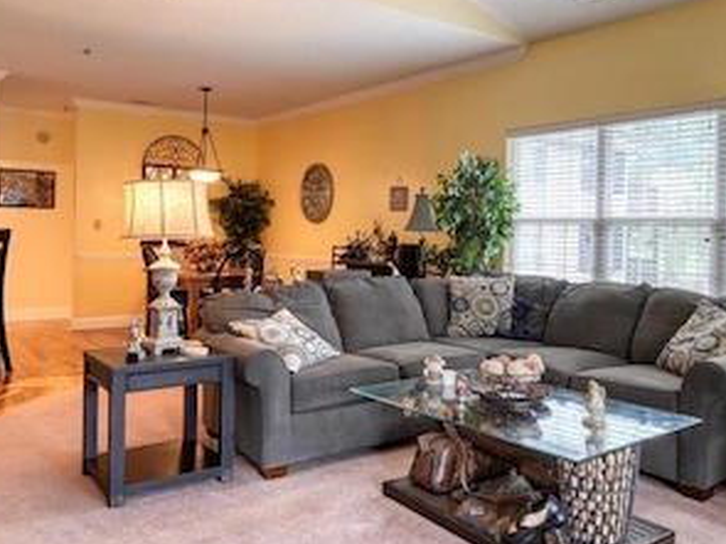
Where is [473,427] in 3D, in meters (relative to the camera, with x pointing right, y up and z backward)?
(0.45, -0.60, -2.74)

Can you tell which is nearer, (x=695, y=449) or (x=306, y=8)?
(x=695, y=449)

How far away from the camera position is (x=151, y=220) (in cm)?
340

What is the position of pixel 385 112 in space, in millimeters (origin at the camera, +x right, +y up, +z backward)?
(259, 1669, -7110)

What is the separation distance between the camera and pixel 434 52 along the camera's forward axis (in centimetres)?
569

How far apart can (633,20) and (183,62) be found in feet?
12.6

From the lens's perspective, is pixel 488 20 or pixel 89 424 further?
pixel 488 20

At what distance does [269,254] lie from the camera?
9341 mm

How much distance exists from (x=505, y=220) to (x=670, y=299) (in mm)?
1654

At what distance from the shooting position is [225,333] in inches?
154

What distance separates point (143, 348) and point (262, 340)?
1.85 feet

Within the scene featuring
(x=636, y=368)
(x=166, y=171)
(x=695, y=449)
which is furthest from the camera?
(x=166, y=171)

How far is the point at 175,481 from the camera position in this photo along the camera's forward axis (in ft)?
11.0

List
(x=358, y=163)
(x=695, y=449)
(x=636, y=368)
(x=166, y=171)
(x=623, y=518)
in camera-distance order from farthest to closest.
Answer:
1. (x=166, y=171)
2. (x=358, y=163)
3. (x=636, y=368)
4. (x=695, y=449)
5. (x=623, y=518)

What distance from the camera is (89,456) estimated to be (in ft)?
11.9

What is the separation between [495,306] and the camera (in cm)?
477

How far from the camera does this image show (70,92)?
7.75m

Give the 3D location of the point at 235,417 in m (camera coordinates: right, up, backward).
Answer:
(-0.60, -0.70, -3.54)

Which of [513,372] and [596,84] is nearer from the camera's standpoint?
[513,372]

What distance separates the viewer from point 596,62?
4867mm

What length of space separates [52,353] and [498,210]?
440 cm

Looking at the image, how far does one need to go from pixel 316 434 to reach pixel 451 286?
172 cm

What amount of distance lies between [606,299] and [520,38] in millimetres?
2275
